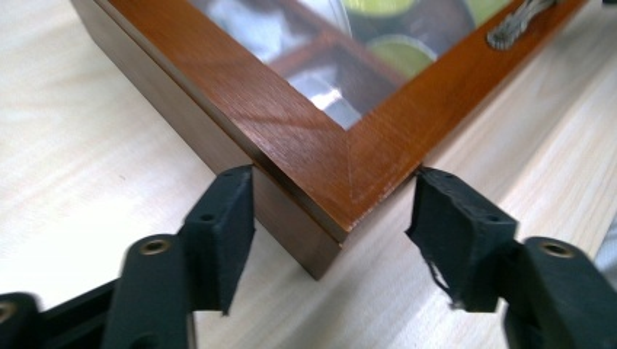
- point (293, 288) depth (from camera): 13.0 cm
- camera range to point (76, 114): 16.2 cm
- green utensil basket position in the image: green utensil basket not found
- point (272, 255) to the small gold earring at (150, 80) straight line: no small gold earring in view
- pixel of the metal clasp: (515, 22)
